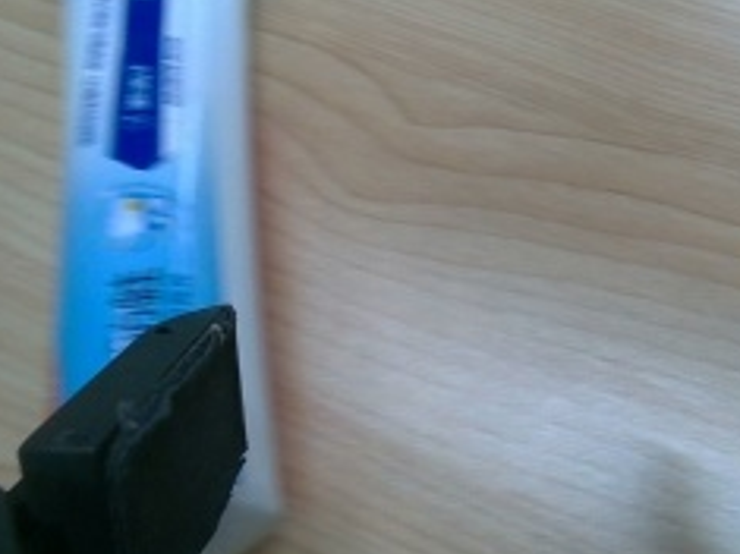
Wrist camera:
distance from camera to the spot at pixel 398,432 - 14 centimeters.
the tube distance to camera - 14 centimeters.
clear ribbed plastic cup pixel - Not in view.
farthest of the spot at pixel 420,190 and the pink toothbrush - Not in frame.
